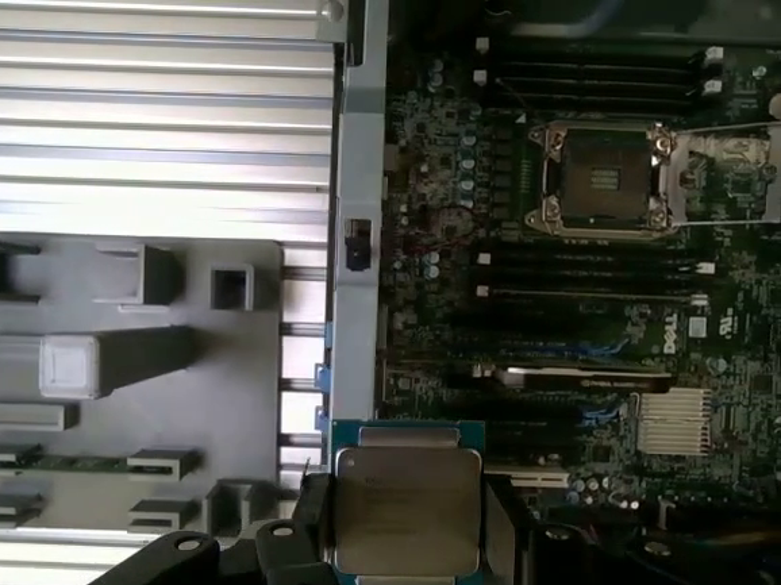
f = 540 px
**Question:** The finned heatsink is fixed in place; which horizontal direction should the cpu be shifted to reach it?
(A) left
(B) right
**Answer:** B

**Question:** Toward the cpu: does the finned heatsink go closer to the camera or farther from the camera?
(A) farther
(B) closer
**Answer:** B

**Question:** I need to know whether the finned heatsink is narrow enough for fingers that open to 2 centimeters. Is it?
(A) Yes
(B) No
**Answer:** B

